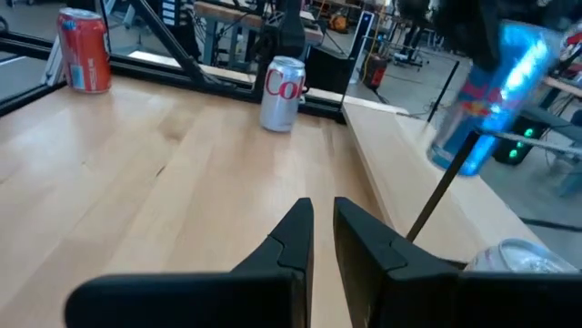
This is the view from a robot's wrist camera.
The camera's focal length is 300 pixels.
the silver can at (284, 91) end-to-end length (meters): 0.127
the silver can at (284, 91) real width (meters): 0.064
